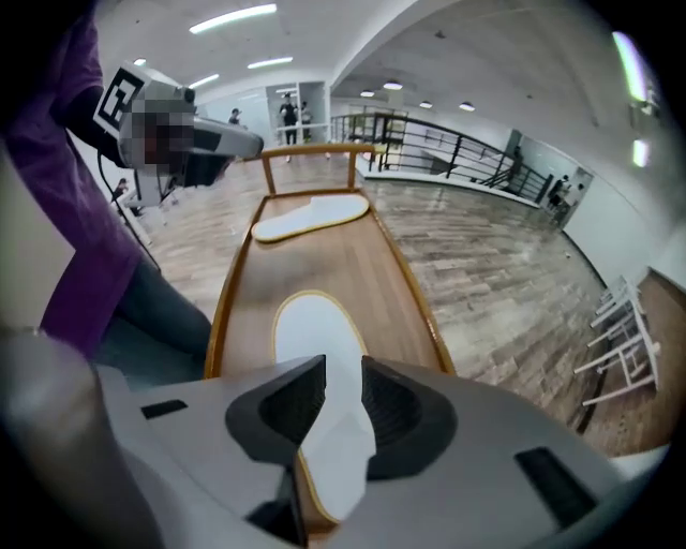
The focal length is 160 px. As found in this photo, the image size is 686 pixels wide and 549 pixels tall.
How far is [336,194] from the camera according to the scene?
0.439 m

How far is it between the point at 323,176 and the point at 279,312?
2.794 meters

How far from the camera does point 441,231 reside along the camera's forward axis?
149.8 centimetres

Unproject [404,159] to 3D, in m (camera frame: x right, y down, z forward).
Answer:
(1.097, -2.103, 2.360)

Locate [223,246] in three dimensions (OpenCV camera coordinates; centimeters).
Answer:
(-111.8, -31.4, 132.1)

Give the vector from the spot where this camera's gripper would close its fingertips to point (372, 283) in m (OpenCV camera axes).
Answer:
(0.055, -0.046, 0.144)

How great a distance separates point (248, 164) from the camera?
3334 millimetres

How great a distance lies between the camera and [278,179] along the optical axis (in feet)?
7.736

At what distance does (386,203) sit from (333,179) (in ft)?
3.368

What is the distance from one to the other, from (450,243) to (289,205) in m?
1.545

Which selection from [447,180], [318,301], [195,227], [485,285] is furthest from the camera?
[447,180]

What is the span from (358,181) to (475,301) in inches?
86.44

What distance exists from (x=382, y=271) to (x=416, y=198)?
220.2 centimetres

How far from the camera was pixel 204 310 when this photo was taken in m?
0.919

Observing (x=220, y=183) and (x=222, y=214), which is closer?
(x=222, y=214)

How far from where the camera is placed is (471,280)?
43.50 inches

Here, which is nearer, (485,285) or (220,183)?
(485,285)

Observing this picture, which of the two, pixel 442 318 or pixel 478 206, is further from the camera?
pixel 478 206

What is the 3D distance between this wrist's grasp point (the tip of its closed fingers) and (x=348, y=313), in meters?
0.112

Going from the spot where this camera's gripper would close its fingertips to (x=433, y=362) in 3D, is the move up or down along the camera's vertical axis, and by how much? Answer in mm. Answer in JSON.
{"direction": "down", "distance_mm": 51}

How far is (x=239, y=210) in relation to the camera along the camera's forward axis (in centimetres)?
172.5

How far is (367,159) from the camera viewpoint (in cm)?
262.8

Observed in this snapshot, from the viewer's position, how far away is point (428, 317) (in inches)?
8.08

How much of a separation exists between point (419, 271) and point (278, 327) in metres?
1.171

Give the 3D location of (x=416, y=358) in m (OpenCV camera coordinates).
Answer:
(0.092, 0.098, 0.179)

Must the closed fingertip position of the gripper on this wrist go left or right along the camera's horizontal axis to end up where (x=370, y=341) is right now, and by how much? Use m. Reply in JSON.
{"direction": "right", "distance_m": 0.043}

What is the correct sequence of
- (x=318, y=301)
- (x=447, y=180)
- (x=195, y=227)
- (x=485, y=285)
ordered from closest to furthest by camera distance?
1. (x=318, y=301)
2. (x=485, y=285)
3. (x=195, y=227)
4. (x=447, y=180)
